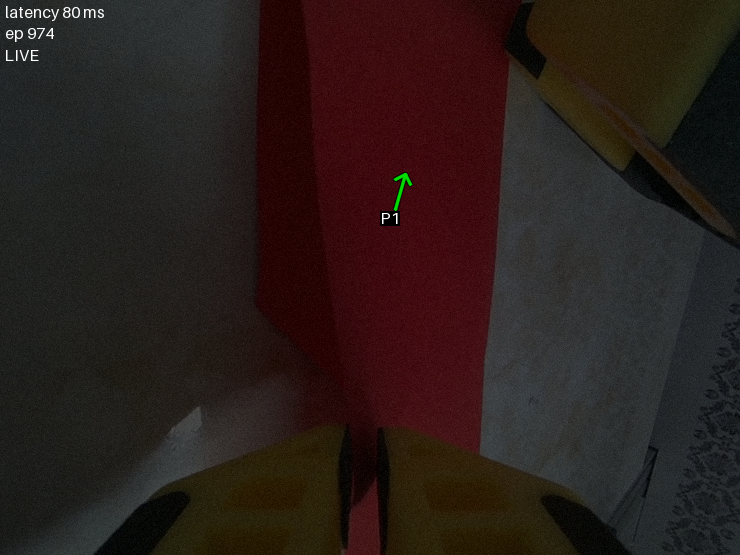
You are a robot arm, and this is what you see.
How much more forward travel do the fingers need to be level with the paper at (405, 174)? The paper at (405, 174): 57 millimeters.
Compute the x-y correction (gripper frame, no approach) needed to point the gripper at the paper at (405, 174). 11 millimeters right and 43 millimeters up should do it.
